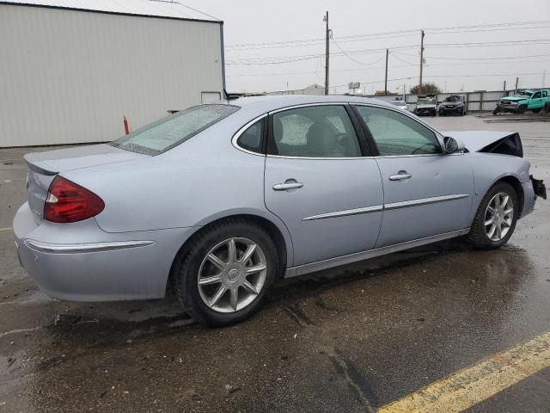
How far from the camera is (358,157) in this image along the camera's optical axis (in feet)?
11.3

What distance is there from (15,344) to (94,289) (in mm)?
722

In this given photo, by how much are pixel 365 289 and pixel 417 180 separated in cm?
99

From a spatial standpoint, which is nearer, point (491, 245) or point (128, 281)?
point (128, 281)

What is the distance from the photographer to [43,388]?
236 centimetres

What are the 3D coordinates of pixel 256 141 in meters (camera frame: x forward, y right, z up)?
(3.06, -0.13, 0.44)

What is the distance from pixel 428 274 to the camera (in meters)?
3.92

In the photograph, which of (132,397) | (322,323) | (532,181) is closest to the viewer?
(132,397)

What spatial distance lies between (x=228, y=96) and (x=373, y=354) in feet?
7.98

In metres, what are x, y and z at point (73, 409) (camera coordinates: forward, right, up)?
(2.19, -0.99, -1.00)

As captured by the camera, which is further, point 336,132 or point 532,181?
point 532,181

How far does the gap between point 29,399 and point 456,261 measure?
3573 millimetres

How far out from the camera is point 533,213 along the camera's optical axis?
5.88 metres

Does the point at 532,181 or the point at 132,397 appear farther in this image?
the point at 532,181

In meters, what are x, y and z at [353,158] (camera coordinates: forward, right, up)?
(3.42, 0.60, 0.36)

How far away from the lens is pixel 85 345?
2.78 m

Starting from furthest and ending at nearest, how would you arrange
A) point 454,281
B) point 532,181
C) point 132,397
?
point 532,181
point 454,281
point 132,397

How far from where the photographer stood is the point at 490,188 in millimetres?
4262

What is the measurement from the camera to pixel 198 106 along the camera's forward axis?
12.4ft

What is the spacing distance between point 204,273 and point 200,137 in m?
0.89

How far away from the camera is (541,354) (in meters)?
2.63

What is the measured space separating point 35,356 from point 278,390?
1.48m

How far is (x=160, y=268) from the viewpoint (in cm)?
269
